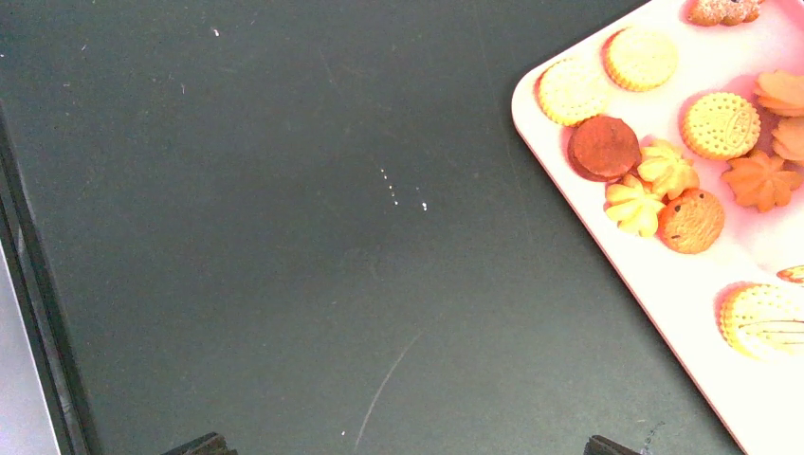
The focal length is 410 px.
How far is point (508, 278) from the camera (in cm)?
28.1
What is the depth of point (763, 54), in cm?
29.2
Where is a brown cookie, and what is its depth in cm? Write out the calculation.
Location: (693, 215)
Endpoints: (667, 245), (716, 197)
Size in pixels = √((716 - 667)² + (245 - 197)²) = 69 px
Actual size ≈ 4.4 cm
Depth = focal length · actual size / size in pixels = 410 · 4.4 / 69 = 26.1 cm
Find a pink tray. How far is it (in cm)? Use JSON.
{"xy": [677, 282], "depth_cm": 26.9}
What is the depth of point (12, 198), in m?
0.325
